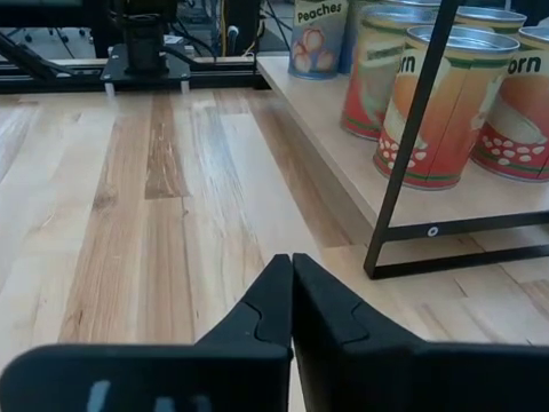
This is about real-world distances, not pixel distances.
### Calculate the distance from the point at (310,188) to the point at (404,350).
I get 31.8 centimeters.

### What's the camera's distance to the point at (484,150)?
It's 31.1 centimeters away.

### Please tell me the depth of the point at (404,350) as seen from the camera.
That's 4.0 centimeters.

